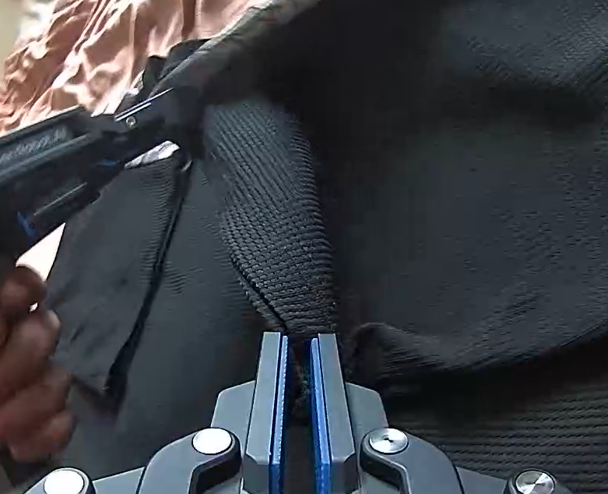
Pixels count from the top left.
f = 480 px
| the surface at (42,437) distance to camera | 16 cm |
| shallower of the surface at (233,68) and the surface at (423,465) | The surface at (423,465) |
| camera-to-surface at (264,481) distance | 8 cm |
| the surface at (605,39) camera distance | 12 cm |
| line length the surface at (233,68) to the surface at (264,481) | 14 cm |
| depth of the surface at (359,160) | 18 cm |
